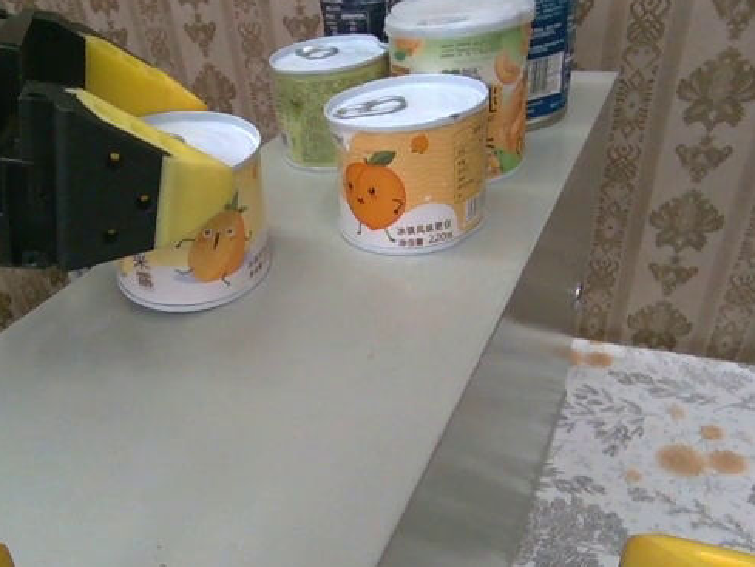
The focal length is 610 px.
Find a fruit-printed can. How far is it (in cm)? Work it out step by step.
Pixel: (409, 135)
Edge pixels: (338, 164), (484, 164)
Apparent span = 484 - 338 = 146 px
Real span ≈ 6.5 cm
Depth = focal length · real span / apparent span = 610 · 6.5 / 146 = 27.2 cm
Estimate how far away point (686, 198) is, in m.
0.617
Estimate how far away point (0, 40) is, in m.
0.210
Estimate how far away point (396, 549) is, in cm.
17.1
